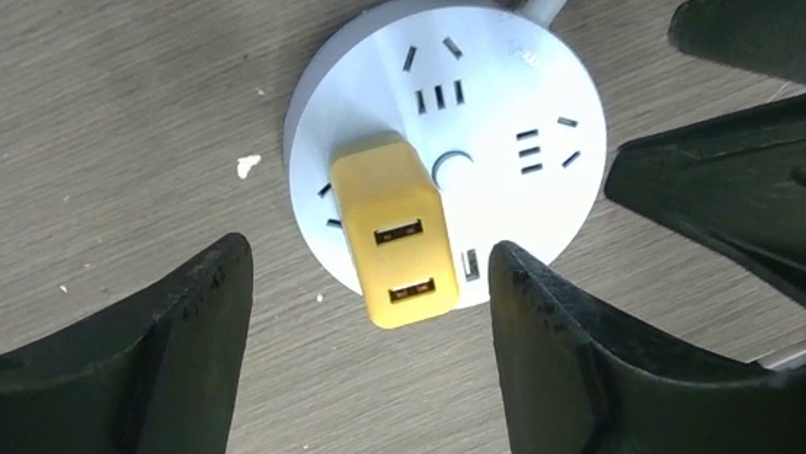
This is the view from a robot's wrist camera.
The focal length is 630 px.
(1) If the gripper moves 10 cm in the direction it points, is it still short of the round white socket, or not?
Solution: No
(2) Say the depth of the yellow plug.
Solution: Approx. 15.9 cm
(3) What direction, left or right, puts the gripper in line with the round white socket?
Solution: Right
